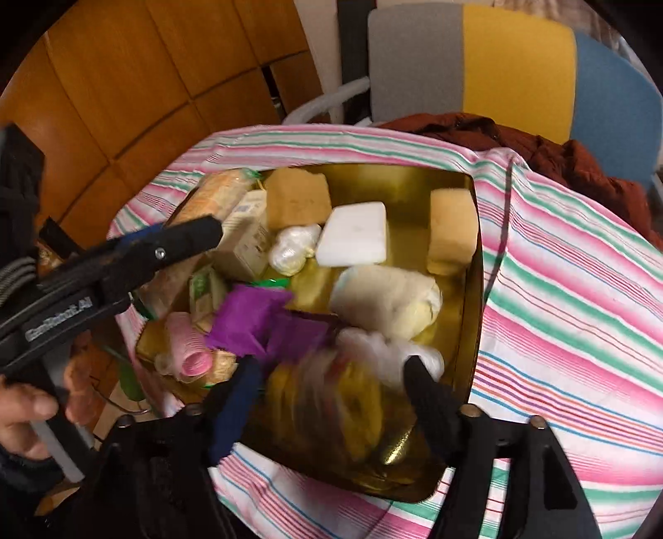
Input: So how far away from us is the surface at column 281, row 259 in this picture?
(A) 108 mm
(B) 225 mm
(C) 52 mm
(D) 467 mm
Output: B
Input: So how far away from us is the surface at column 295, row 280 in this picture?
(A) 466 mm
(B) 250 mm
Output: B
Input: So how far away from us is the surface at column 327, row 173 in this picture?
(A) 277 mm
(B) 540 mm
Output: A
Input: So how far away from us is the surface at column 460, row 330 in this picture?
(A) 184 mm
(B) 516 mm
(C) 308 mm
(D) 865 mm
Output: A
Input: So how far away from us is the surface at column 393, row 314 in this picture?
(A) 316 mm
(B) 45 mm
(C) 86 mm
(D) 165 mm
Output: D
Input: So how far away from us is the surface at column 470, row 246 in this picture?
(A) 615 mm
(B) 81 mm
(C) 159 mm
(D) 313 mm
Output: C
